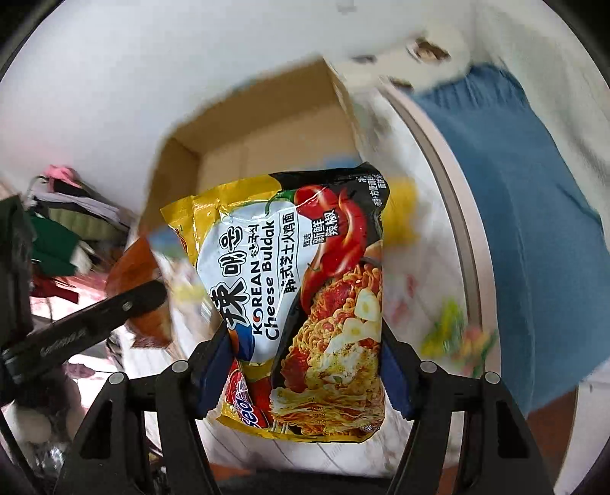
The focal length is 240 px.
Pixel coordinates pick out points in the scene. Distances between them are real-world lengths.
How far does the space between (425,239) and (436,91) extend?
0.876 m

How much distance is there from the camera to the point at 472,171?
0.842ft

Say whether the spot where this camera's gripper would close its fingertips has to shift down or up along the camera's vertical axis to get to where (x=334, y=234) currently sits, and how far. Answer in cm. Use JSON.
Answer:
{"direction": "up", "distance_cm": 4.6}

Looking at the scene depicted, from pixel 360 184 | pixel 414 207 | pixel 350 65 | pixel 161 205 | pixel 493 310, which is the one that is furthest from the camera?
pixel 350 65

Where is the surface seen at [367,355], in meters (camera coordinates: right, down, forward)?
(0.027, 0.041, 0.090)

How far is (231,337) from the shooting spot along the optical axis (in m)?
0.098

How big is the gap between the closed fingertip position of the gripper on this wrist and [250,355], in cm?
4.1

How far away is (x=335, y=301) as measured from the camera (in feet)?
0.302

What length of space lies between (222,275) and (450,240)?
271mm

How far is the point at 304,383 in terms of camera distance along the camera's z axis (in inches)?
3.73

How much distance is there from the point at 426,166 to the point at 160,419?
1.199 ft

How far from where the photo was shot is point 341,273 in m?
0.092

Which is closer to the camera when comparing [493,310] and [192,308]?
[493,310]

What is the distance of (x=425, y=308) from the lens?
0.248 meters

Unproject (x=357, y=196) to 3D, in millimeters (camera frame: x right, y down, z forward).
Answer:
(22, -25, 93)

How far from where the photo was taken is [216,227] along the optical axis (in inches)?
3.92

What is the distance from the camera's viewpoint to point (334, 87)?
33.3cm

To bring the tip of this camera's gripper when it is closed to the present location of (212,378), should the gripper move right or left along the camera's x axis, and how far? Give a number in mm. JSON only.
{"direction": "left", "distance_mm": 36}

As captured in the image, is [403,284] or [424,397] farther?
[403,284]

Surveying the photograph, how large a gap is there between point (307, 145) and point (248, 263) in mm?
331

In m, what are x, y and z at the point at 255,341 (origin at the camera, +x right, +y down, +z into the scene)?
(-0.021, 0.036, 0.096)

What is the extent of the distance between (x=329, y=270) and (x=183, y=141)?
472 millimetres

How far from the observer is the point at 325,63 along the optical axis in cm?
29.0

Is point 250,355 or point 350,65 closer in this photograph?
point 250,355

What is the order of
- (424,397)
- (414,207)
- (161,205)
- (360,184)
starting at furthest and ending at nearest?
(161,205), (414,207), (360,184), (424,397)

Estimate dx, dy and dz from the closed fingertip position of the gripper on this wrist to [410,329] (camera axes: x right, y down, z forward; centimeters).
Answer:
(12.3, 4.8, 12.0)

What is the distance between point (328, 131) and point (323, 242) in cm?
34.3
